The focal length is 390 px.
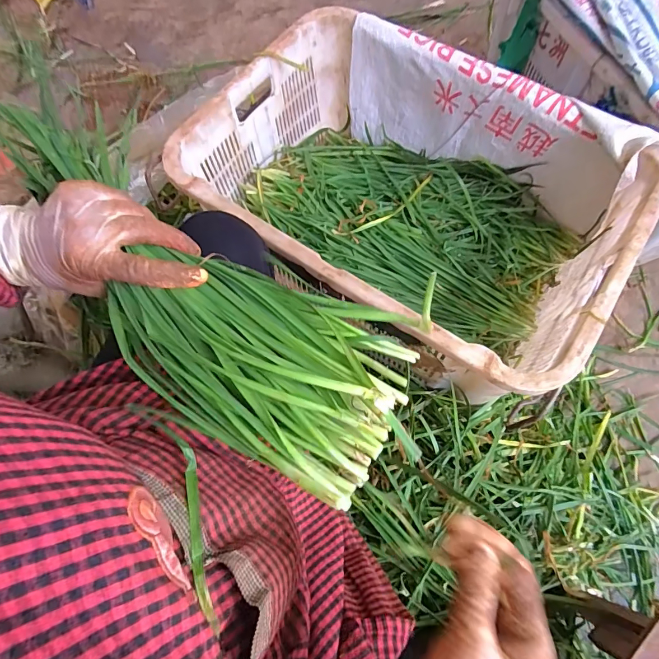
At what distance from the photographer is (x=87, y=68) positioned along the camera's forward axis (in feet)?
4.074

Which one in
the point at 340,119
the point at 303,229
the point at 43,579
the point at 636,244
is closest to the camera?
the point at 43,579

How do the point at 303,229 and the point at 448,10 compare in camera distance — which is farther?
the point at 448,10

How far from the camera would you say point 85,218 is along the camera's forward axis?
1.007 feet

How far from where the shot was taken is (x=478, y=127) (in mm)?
750

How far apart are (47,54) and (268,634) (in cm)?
163.4

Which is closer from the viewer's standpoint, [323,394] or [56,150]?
[323,394]

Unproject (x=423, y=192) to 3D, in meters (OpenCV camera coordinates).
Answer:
(0.189, -0.269, 0.789)

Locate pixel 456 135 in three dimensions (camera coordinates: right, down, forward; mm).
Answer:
(255, -383, 792)

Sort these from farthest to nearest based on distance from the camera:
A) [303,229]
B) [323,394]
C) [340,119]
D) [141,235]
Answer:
[340,119], [303,229], [141,235], [323,394]

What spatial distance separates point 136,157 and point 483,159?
70.7cm

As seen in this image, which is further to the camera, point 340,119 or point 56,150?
point 340,119

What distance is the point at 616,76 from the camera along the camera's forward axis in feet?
2.160

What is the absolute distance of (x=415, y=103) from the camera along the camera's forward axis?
2.606 ft

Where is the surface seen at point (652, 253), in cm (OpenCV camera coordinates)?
(68.1, -15.6, 80.3)

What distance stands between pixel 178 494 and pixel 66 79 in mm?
1417

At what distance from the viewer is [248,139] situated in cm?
76.1

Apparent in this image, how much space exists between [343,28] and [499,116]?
1.134ft

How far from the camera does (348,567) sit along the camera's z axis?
0.465 m

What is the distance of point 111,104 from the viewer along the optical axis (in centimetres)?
116.9

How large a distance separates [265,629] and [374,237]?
2.037 feet

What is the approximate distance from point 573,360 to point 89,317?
2.767 ft

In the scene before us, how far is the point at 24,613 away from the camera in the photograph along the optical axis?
15.6 centimetres
